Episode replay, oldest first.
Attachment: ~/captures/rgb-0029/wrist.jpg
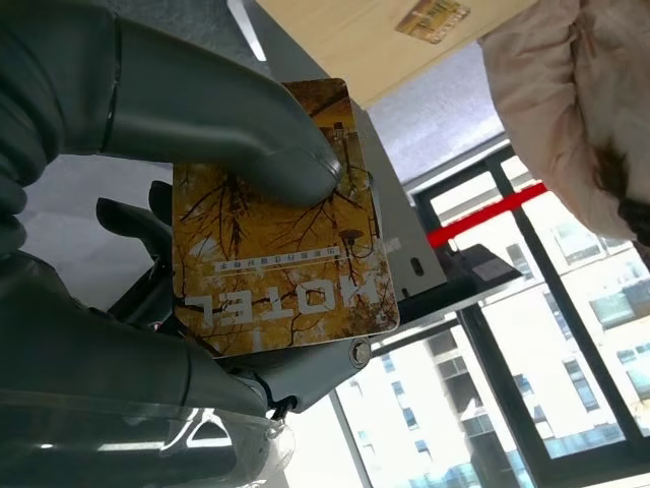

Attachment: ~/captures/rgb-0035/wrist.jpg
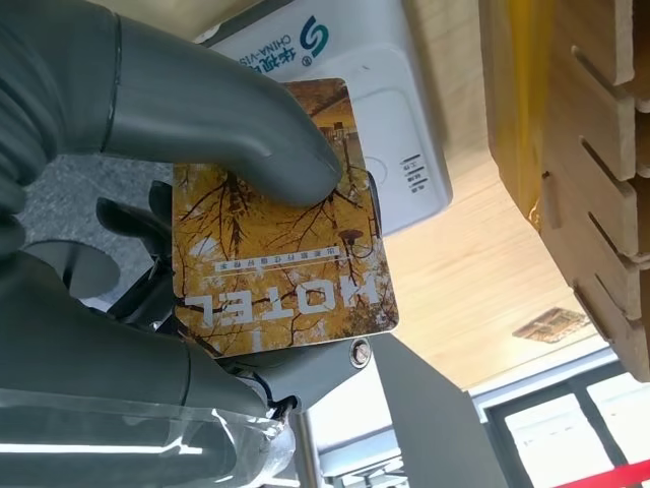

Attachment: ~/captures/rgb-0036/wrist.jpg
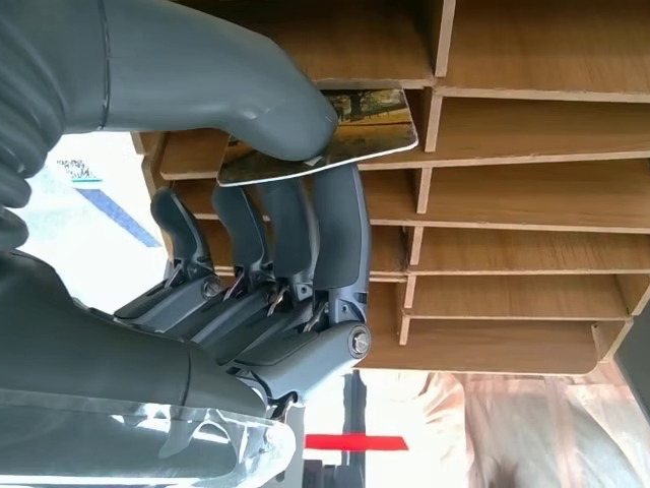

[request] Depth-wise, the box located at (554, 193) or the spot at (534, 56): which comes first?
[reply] the spot at (534, 56)
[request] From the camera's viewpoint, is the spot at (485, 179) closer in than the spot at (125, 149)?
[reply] yes
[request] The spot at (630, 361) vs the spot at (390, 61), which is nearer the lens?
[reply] the spot at (390, 61)
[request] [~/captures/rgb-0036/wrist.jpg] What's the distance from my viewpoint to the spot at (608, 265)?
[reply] 0.18 m
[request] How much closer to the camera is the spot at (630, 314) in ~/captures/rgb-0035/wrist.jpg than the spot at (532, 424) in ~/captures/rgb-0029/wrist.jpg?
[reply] 2.93 m
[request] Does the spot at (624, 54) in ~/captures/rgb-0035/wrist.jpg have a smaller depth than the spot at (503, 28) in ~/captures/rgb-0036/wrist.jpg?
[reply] yes
